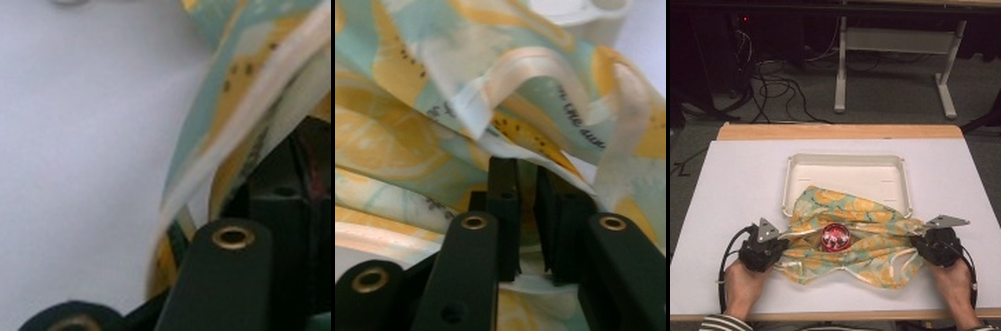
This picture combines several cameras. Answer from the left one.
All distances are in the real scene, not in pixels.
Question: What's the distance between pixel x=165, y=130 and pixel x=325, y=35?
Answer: 6.3 cm

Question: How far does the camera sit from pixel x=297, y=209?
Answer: 7.4 cm

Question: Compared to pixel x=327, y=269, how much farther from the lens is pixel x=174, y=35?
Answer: 5.6 cm

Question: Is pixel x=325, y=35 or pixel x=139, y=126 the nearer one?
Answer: pixel x=325, y=35

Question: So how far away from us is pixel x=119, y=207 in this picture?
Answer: 11.7 cm

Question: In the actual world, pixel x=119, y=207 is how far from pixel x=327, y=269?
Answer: 5.4 cm

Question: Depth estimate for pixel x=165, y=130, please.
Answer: 12.2 cm

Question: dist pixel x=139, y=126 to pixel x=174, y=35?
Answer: 2.7 cm

